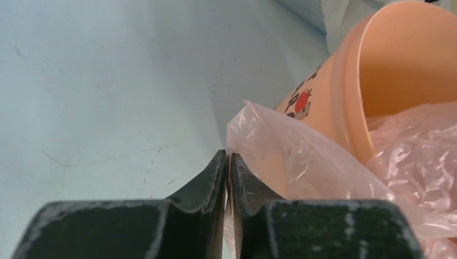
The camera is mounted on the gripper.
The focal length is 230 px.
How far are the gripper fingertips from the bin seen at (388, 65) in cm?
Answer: 23.8
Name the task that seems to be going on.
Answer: Handling a plastic bag at a bin
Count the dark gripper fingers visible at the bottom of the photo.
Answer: Two
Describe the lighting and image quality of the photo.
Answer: The lighting is soft and fairly even, and the image is slightly blurry and low in resolution.
